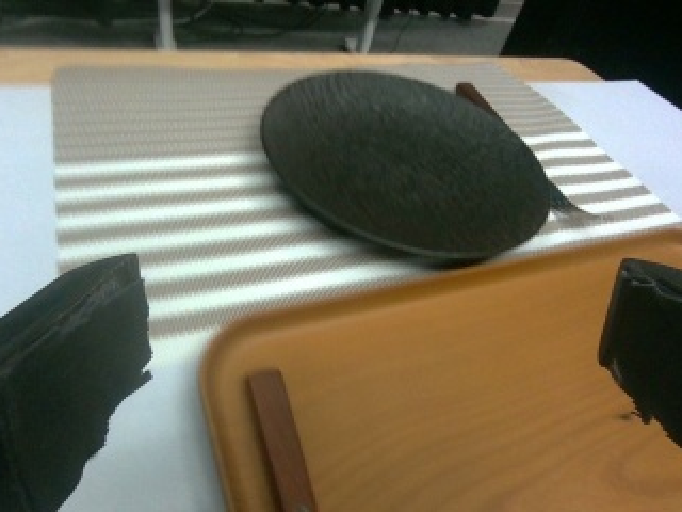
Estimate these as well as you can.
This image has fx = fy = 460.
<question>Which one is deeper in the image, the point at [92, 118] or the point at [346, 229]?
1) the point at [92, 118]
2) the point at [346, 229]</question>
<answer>1) the point at [92, 118]</answer>
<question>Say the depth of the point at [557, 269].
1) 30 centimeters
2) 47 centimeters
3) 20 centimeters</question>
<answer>1) 30 centimeters</answer>
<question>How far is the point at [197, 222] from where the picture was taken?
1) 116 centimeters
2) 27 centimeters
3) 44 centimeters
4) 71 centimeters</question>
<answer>2) 27 centimeters</answer>
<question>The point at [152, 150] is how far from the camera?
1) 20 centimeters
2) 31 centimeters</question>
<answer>2) 31 centimeters</answer>
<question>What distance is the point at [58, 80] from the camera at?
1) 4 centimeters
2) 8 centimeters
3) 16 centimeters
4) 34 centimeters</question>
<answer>4) 34 centimeters</answer>
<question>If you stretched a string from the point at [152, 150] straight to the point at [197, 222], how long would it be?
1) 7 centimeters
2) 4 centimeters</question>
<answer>1) 7 centimeters</answer>
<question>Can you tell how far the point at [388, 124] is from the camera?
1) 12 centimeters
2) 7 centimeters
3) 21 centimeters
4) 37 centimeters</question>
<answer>4) 37 centimeters</answer>
